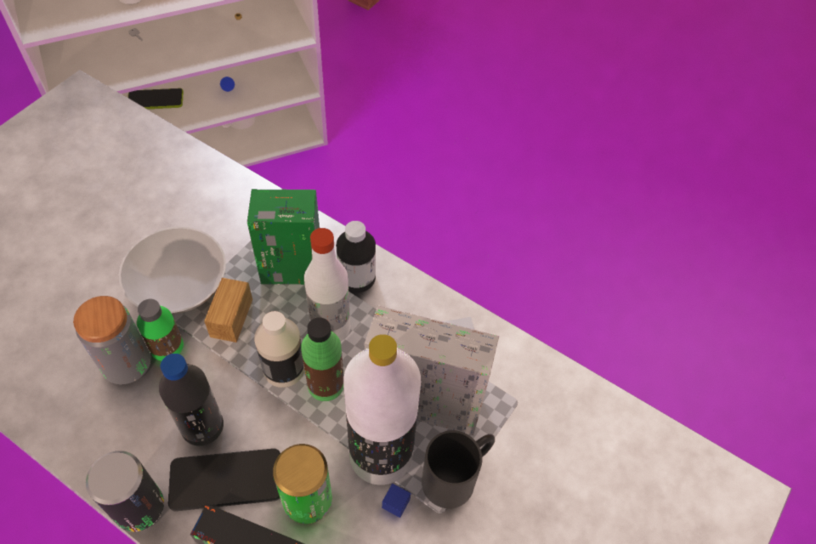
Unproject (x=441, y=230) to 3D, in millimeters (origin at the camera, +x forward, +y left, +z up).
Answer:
(2109, -92, 113)

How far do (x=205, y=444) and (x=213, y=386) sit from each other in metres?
0.09

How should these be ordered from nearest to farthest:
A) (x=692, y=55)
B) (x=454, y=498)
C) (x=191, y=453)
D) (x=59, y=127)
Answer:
(x=454, y=498) → (x=191, y=453) → (x=59, y=127) → (x=692, y=55)

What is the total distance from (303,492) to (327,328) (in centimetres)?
20.3

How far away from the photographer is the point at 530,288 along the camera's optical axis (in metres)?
2.01

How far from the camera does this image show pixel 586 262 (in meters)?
2.07

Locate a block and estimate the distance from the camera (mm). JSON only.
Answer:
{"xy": [229, 309], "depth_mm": 1129}

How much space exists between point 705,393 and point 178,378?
4.511 feet

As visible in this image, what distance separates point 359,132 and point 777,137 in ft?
4.19

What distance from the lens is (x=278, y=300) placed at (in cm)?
120.0

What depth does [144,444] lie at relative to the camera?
3.495 ft

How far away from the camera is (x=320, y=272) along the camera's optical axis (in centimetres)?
102.3

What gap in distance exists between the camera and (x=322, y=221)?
1.29 meters

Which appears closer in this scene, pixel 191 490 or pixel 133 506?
pixel 133 506

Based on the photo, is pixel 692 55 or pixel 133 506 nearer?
pixel 133 506

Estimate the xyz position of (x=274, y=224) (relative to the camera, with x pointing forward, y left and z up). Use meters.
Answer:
(1.088, 0.188, 0.067)

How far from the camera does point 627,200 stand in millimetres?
2193

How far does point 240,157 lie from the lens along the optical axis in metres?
2.22
